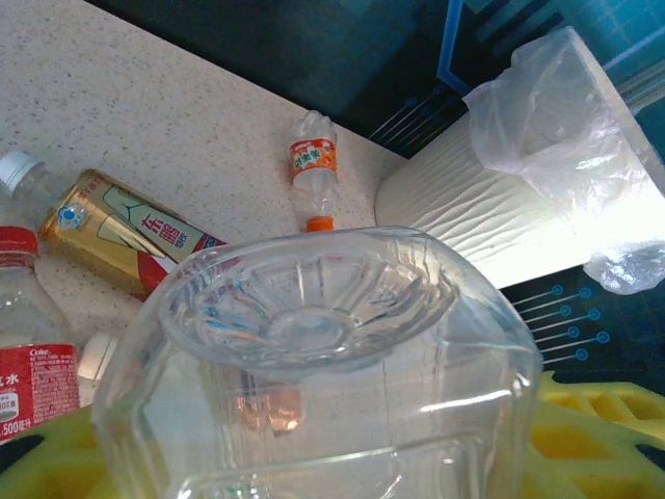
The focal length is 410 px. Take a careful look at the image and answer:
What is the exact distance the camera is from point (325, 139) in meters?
0.48

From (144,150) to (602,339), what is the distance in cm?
68.7

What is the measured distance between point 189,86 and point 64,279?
0.855 feet

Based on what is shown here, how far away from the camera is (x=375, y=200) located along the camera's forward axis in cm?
60.0

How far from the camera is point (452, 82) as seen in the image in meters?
0.59

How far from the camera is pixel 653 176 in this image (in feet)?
1.72

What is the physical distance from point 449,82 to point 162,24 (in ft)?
1.28

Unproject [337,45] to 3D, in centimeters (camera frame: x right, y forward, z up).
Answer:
(0.6, 50.8, 25.7)

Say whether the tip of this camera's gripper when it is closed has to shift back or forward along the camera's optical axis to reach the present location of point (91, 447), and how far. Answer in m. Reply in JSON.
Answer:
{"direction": "back", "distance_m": 0.032}

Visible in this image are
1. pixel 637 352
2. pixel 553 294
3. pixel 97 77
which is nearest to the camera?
pixel 97 77

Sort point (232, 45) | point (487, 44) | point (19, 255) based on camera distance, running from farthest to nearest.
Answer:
1. point (487, 44)
2. point (232, 45)
3. point (19, 255)

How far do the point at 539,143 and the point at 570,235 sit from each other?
0.11 m

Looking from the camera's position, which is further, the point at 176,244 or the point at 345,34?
the point at 345,34

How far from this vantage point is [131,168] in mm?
366

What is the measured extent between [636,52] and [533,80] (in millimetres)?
323

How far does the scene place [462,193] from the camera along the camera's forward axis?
47.0cm

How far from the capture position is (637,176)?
1.175ft

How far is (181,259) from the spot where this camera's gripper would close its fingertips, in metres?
0.23

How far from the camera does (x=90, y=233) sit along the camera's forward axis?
26.6cm

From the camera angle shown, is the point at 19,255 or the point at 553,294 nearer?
the point at 19,255

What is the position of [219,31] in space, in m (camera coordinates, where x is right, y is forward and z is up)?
(-0.131, 0.467, 0.253)

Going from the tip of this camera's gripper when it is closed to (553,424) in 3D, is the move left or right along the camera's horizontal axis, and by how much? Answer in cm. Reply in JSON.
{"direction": "right", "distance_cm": 3.6}

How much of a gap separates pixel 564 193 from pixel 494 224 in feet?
0.26

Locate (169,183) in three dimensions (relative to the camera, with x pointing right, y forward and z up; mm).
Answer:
(-155, 385, 63)

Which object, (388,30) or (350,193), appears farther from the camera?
(350,193)

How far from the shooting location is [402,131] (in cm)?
67.1

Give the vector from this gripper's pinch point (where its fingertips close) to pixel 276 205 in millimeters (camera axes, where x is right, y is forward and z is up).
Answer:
(-65, 373, 84)
